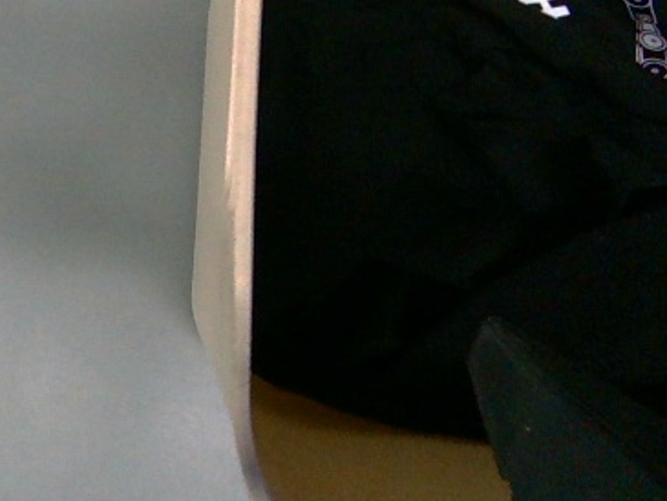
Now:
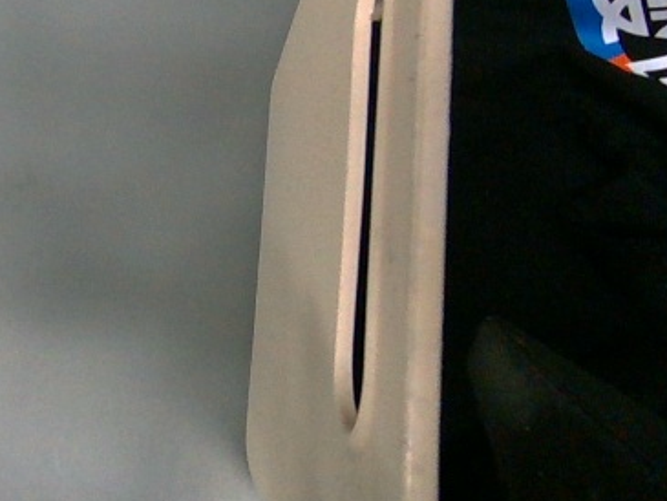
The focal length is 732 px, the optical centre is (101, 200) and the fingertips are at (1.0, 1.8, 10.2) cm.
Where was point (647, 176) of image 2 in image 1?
[502, 74]
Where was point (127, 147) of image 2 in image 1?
[92, 82]
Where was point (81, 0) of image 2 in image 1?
out of view
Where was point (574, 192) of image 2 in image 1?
[445, 86]
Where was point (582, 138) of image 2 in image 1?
[451, 43]
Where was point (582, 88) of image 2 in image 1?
[451, 5]
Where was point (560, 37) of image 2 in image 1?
out of view
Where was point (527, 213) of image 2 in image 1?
[408, 105]
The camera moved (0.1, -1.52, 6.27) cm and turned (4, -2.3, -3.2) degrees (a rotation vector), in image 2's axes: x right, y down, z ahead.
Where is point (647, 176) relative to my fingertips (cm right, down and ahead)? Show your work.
Same point in image 1: (502, 74)
Lens distortion: small
Corrected for the turn = (502, 74) rotated by (-4, 2.3, 3.2) degrees = (543, 147)
Parallax in x = 543 − 647 = -104 px
Pixels from centre = 543 − 101 = 442 px
Depth = (focal length × move right − pixels from centre × move ahead) / parallax = (732 × 0.1 − 442 × 6.27) / (-104) = (73.2 − 2771.34) / (-104) = -2698.14 / (-104) = 25.9 cm
Right of the camera ≈ 19.6 cm
Down from the camera ≈ -0.9 cm
Offset = (right, down, depth) − fingertips = (19.6, -0.9, 25.9) − (1.0, 1.8, 10.2) = (18.6, -2.7, 15.7) cm
Between the fingers? no
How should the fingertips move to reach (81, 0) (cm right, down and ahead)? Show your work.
Same point in image 1: out of view, so can't triangulate
Depth ≈ 33.4 cm
Right of the camera = (x − centre x) × depth / focal length = (81 − 101) × 33.4 / 732 = -0.9 cm
Down from the camera = (y − centre y) × depth / focal length = (0 − 200) × 33.4 / 732 = -9.1 cm
Offset = (right, down, depth) − fingertips = (-0.9, -9.1, 33.4) − (1.0, 1.8, 10.2) = (-1.9, -10.9, 23.2) cm
Between the fingers? no
